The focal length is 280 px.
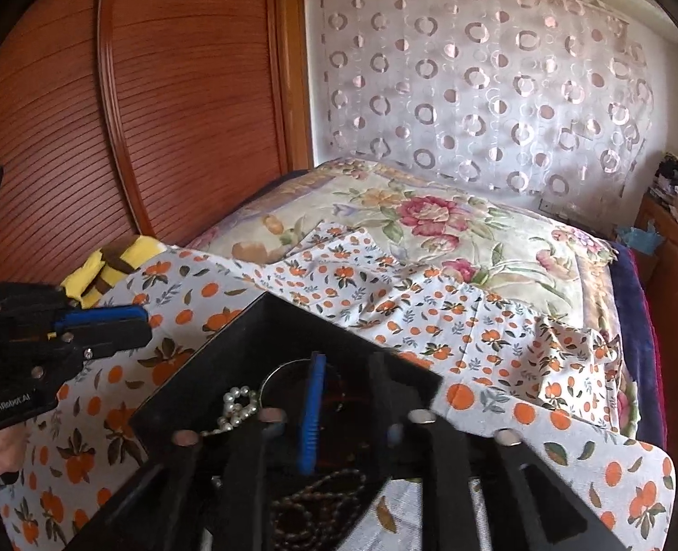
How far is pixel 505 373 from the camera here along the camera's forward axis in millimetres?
434

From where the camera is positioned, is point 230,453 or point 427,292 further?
point 427,292

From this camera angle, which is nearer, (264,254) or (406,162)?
(264,254)

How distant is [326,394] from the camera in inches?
6.74

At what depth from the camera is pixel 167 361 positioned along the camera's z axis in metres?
0.209

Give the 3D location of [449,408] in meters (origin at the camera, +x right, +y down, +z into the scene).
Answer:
(0.075, 0.090, 0.167)

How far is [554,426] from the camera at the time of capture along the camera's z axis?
0.138 meters

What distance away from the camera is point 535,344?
0.479 meters

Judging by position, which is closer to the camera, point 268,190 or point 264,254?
point 264,254

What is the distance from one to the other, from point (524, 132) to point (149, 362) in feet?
6.395

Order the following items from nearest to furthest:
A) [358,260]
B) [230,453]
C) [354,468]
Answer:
1. [230,453]
2. [354,468]
3. [358,260]

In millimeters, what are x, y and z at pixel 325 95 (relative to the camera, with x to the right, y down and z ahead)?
(-105, -1356, 1819)

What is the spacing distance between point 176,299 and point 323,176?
3.250ft

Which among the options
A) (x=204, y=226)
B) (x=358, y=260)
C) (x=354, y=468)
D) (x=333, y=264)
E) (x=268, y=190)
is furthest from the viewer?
(x=268, y=190)

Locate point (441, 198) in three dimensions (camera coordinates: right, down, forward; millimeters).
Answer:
(399, -305, 1036)

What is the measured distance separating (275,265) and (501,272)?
1.953 ft

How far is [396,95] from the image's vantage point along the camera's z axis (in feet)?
5.221

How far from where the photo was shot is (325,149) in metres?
2.109

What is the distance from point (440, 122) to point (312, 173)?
39.71 inches

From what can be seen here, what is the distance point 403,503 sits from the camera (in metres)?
0.121

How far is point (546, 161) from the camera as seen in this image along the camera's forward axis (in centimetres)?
130.5

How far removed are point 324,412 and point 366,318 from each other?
0.443 meters

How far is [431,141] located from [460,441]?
6.410 feet
